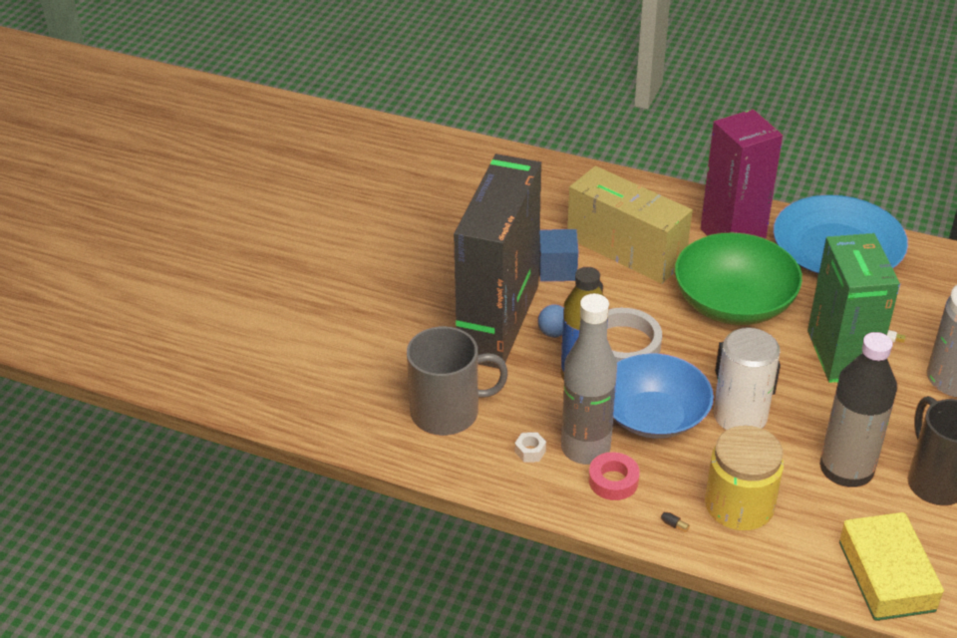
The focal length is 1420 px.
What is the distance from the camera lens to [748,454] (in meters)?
1.568

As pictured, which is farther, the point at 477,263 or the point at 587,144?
the point at 587,144

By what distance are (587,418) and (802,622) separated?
0.327 m

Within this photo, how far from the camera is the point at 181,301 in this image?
191.6 centimetres

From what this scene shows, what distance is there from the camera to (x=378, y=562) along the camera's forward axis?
8.979 feet

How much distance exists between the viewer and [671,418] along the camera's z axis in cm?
174.1

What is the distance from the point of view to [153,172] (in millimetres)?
2133

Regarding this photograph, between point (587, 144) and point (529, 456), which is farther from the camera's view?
point (587, 144)

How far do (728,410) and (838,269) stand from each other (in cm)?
21.7

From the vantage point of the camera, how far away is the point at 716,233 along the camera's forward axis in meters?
1.981

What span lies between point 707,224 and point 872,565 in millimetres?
623

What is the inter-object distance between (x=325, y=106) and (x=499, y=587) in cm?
99.3

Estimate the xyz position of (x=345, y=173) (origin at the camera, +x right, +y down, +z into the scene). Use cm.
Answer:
(-20.0, -21.8, 212.6)

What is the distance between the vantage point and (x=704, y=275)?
6.330 feet

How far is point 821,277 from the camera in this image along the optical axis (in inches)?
70.14

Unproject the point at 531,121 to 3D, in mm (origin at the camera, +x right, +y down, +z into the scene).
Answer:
(144, -536, 3838)

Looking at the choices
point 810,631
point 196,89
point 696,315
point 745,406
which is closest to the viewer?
point 745,406

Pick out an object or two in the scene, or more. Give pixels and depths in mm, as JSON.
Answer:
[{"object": "cube", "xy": [558, 254], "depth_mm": 1908}, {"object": "bottle", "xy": [859, 415], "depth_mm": 1582}]
